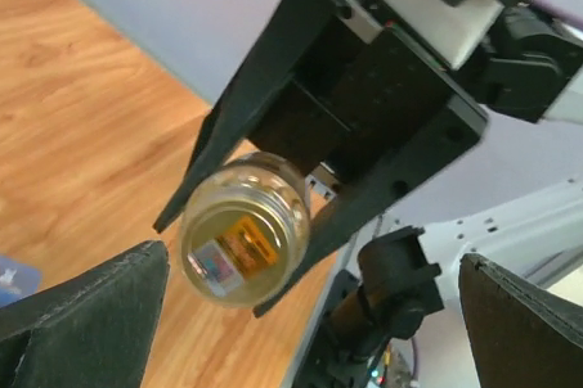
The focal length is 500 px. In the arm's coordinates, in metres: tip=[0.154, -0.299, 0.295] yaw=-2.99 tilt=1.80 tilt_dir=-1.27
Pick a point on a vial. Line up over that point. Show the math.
Vial: pixel (246, 220)
Spot straight below the gripper: below the image
Error right in the image ≈ -0.019 m
Error up in the image ≈ 0.017 m
Image right, in the arm's axes = (cos(yaw), sin(yaw)) = (cos(-2.99), sin(-2.99)) = (-0.989, -0.151)
Image up, in the arm's axes = (-sin(yaw), cos(yaw)) = (0.151, -0.989)
Move = error right × image right + error up × image up = -0.019 × (-0.989, -0.151) + 0.017 × (0.151, -0.989) = (0.021, -0.014) m
Target = tip + move = (0.154, -0.299) + (0.021, -0.014) = (0.175, -0.313) m
Length of the move = √(0.021² + (-0.014)²) = 0.025 m
Lined up before the move (within 0.02 m)? 0.025 ≥ 0.02, so no
